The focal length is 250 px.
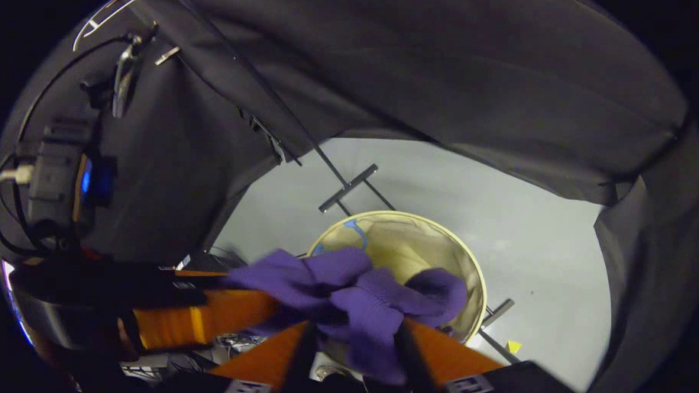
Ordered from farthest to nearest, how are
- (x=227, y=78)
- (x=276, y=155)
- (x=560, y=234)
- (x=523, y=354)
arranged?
(x=276, y=155) → (x=227, y=78) → (x=560, y=234) → (x=523, y=354)

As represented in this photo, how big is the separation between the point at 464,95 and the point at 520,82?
169 millimetres

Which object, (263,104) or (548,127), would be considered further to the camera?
(263,104)

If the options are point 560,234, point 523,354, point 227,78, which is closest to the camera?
point 523,354

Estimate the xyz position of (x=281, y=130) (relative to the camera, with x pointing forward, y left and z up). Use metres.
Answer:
(0.924, 0.270, 0.306)

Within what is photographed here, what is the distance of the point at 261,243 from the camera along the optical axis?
40.02 inches

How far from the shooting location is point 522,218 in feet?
2.08

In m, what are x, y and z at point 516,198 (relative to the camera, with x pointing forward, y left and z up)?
(0.668, -0.543, 0.006)

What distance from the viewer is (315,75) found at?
2.288 feet

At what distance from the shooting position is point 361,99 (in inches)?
28.82

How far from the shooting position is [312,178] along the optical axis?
1.03 m

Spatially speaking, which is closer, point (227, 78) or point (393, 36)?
point (393, 36)

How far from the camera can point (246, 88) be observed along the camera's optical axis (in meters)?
0.73

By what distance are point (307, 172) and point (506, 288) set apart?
0.91m

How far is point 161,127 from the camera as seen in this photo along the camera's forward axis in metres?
0.68

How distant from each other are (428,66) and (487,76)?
149mm

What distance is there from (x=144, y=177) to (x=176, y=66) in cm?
49.9

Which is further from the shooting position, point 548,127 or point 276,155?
point 276,155

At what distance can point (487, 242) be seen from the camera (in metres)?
0.65

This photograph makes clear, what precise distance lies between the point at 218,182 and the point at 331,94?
0.65 meters

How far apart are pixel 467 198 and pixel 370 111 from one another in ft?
1.49

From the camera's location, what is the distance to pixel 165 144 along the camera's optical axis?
28.60 inches

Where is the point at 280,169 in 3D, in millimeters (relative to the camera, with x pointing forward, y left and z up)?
(1126, 325, 147)
